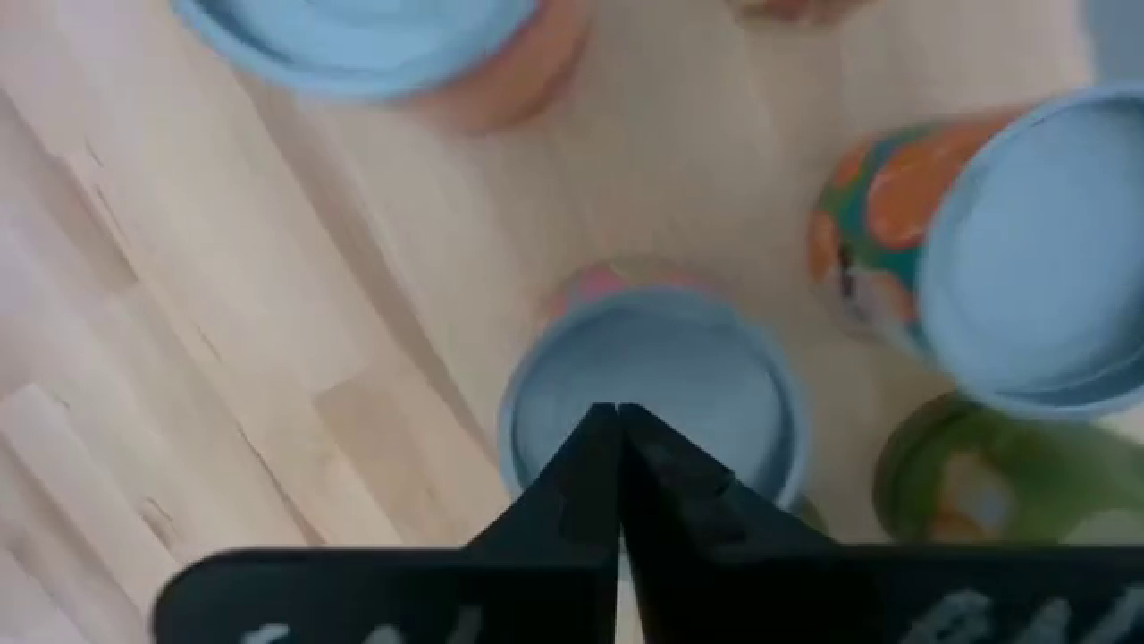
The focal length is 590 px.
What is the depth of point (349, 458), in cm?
35.1
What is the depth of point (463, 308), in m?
0.175
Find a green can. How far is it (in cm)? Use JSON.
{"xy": [991, 476], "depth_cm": 15.1}
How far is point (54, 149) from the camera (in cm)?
31.1
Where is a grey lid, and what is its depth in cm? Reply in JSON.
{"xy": [656, 347], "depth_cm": 12.2}
